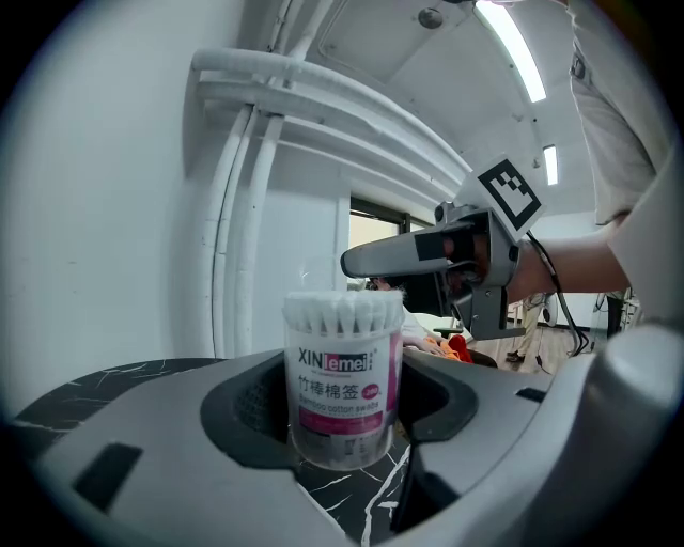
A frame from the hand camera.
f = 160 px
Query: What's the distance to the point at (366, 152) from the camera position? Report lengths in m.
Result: 1.213 metres
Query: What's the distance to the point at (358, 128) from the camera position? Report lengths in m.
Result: 0.882 metres
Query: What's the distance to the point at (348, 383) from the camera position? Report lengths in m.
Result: 0.056 metres
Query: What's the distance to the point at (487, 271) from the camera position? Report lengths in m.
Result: 0.109 metres
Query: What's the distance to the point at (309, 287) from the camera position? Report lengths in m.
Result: 1.090 metres
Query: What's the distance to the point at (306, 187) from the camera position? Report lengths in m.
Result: 1.070 metres
